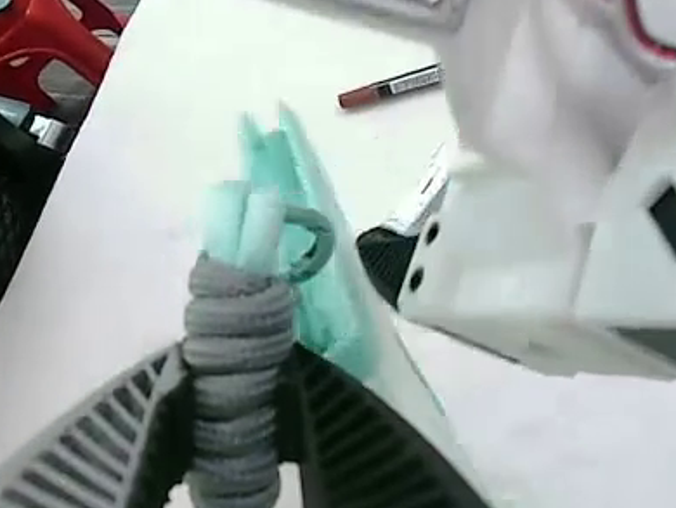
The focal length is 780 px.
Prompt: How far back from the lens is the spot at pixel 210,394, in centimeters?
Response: 12.2

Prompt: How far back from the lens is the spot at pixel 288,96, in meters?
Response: 0.495

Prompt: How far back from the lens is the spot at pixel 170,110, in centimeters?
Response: 53.9

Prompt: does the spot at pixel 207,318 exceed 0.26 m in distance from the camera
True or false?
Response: false

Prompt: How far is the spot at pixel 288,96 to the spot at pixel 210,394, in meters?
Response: 0.393

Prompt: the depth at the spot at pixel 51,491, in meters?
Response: 0.093

